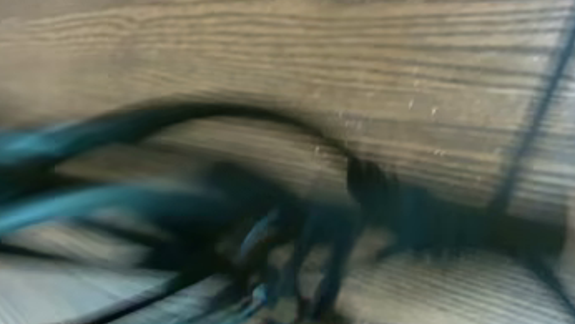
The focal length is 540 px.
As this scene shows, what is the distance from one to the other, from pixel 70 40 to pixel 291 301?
13.27 inches

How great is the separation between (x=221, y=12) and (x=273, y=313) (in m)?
0.197

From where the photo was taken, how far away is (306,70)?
0.313 metres

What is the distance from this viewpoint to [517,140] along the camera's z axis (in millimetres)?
236

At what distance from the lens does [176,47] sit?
392 millimetres

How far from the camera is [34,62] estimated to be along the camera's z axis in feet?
1.824

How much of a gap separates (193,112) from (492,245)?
0.729ft

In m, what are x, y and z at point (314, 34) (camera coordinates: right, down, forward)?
(0.015, -0.072, 0.309)

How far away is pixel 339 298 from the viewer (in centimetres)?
29.8

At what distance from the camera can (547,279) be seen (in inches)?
8.95

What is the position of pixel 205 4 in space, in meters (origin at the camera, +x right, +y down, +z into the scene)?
(-0.057, -0.107, 0.372)

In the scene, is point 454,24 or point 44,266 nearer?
point 454,24

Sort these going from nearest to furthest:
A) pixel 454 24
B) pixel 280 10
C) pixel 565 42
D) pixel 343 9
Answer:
1. pixel 565 42
2. pixel 454 24
3. pixel 343 9
4. pixel 280 10

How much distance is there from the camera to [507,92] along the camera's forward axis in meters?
0.239

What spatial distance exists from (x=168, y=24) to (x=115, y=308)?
243 mm

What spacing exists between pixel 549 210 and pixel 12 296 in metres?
0.595

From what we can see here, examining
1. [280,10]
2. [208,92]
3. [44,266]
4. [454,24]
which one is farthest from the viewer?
[44,266]

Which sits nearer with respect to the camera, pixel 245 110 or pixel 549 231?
pixel 549 231

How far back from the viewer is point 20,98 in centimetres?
58.1

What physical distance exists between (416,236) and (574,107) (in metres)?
0.090

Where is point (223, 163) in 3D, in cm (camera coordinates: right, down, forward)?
(-4.3, 0.1, 36.0)

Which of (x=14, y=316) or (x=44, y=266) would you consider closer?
(x=44, y=266)

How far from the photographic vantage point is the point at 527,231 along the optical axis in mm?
233
